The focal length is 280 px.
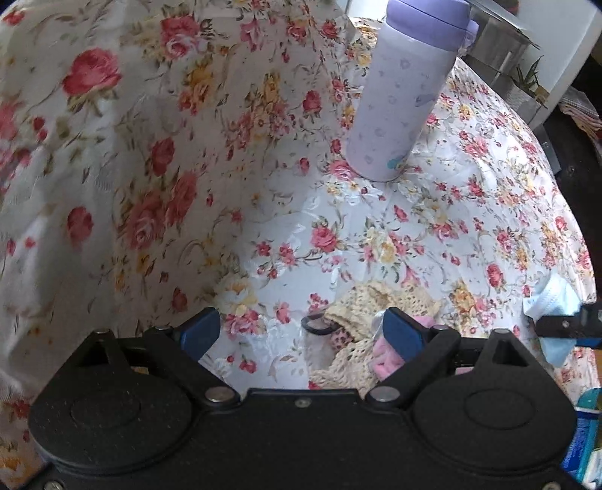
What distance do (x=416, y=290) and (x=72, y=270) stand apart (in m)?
0.211

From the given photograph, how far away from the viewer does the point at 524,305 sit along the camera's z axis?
8.39 inches

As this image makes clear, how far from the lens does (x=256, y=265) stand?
0.660ft

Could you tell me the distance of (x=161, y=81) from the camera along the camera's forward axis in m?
0.100

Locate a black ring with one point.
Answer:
[316,326]

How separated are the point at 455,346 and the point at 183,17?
7.48 inches

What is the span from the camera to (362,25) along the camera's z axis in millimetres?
368

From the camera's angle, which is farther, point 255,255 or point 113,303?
point 255,255

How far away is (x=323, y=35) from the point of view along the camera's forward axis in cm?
23.7

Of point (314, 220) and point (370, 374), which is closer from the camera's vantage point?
point (370, 374)

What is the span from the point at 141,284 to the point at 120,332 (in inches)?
1.12

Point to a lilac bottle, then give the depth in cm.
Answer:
(403, 98), 18.0 cm

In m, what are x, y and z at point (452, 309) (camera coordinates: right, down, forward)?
(0.123, 0.053, 0.205)

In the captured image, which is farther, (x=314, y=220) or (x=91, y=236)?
(x=314, y=220)

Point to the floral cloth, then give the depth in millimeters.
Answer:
[470,226], 248 millimeters

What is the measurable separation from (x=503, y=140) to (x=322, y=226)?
33.0 centimetres

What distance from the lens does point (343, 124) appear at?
27.3 centimetres

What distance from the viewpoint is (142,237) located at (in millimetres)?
119

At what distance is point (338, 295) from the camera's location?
199mm

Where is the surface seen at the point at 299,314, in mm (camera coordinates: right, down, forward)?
(-3, 47, 189)
